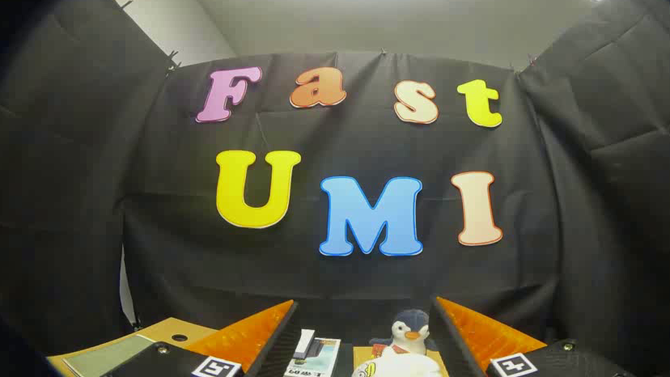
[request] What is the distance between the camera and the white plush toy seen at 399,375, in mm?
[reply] 389 mm
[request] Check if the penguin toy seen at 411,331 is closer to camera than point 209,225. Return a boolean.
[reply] true
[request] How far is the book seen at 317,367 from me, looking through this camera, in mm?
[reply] 466 mm
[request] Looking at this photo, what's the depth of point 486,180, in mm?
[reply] 847 mm
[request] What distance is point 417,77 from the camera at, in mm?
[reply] 1031 mm
